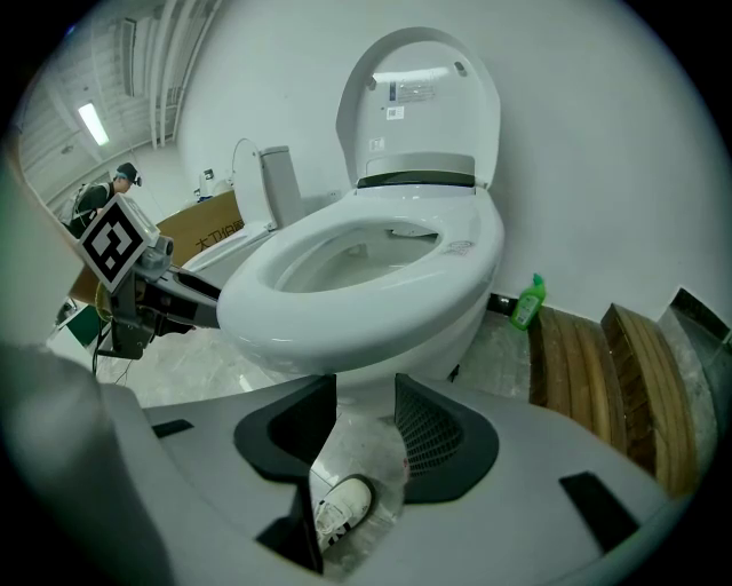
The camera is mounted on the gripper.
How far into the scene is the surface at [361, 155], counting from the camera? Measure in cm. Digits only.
44.9

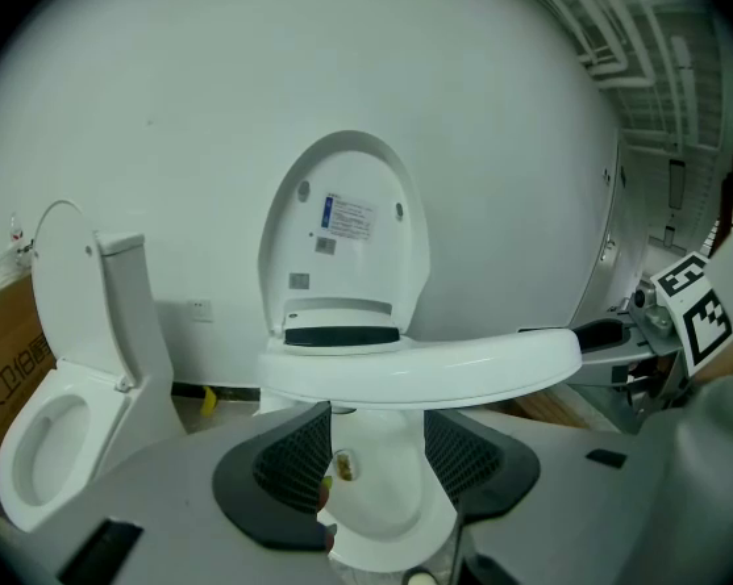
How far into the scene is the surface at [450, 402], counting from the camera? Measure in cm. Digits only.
8.9

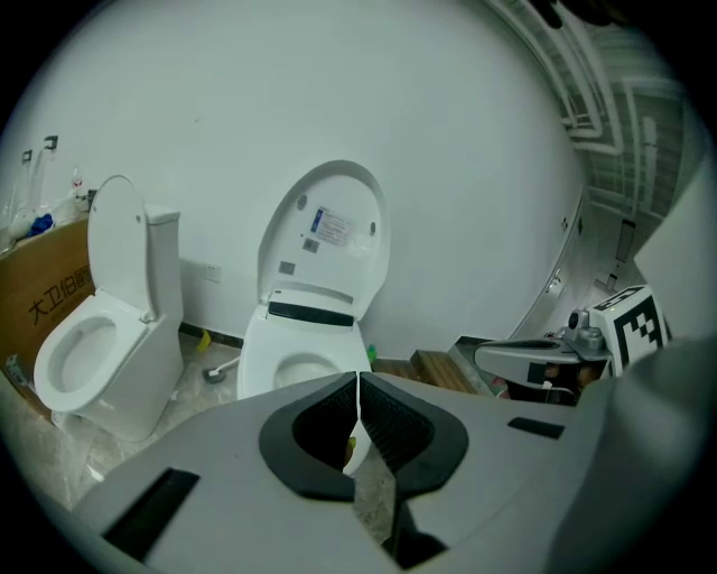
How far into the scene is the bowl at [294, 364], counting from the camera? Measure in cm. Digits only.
48.2

